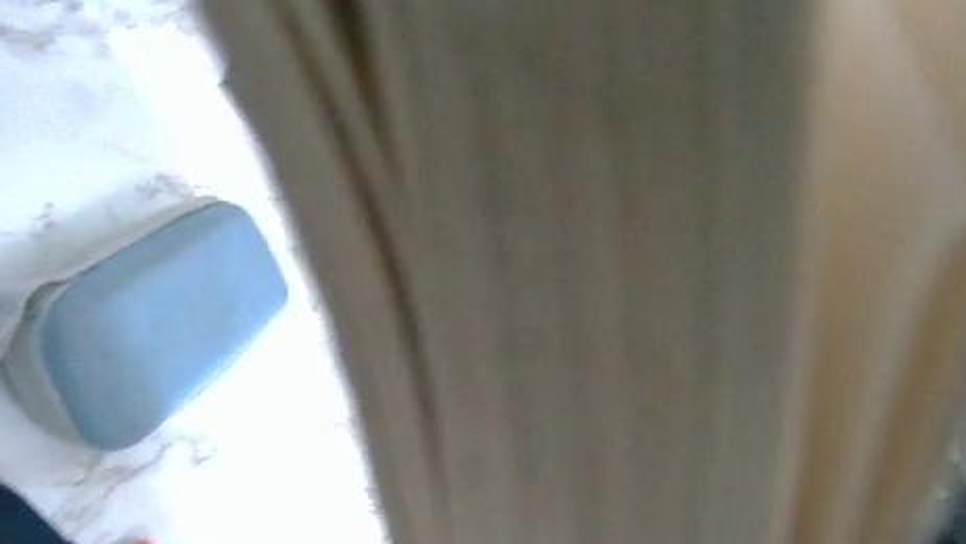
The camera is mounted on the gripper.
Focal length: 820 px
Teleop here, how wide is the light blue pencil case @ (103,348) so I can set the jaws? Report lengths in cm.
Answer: Roughly 8.0 cm.
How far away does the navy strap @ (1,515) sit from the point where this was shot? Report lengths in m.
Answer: Roughly 0.327 m.
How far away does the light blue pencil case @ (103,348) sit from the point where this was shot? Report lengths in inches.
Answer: Around 14.2 in.
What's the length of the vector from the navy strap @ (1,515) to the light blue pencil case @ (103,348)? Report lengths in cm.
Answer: ~8.0 cm
